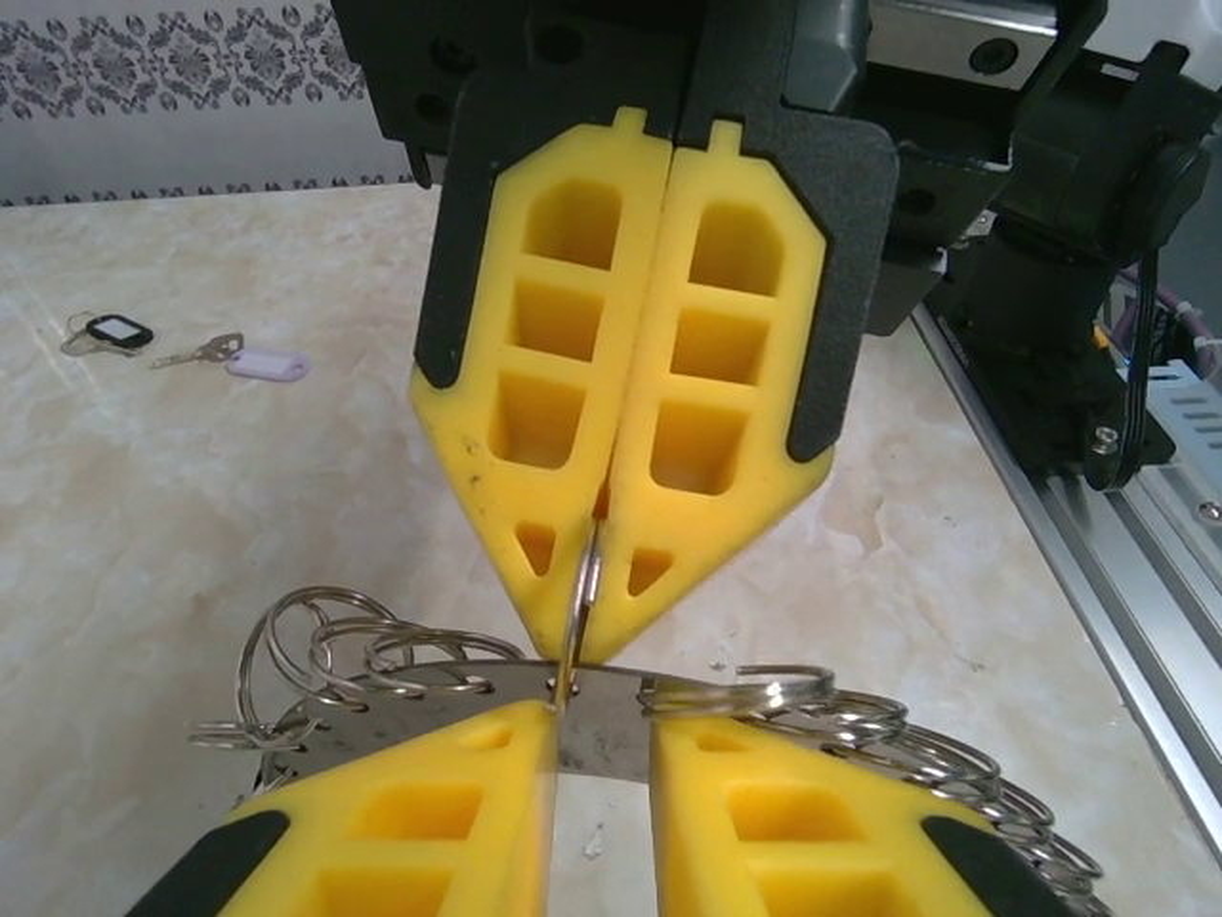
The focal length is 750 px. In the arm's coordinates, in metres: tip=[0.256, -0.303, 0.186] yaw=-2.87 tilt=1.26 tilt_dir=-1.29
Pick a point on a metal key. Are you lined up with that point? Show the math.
Metal key: pixel (226, 344)
Spot straight below the gripper: (604, 739)
Error right in the image ≈ -0.231 m
Error up in the image ≈ 0.323 m
Image right, in the arm's axes = (cos(yaw), sin(yaw)) = (cos(-2.87), sin(-2.87)) = (-0.963, -0.268)
Image up, in the arm's axes = (-sin(yaw), cos(yaw)) = (0.268, -0.963)
Move = error right × image right + error up × image up = -0.231 × (-0.963, -0.268) + 0.323 × (0.268, -0.963) = (0.309, -0.249) m
Target = tip + move = (0.256, -0.303) + (0.309, -0.249) = (0.565, -0.552) m
Length of the move = √(0.309² + (-0.249)²) = 0.397 m
Lined up (within 0.02 m)? 0.397 ≥ 0.02, so no
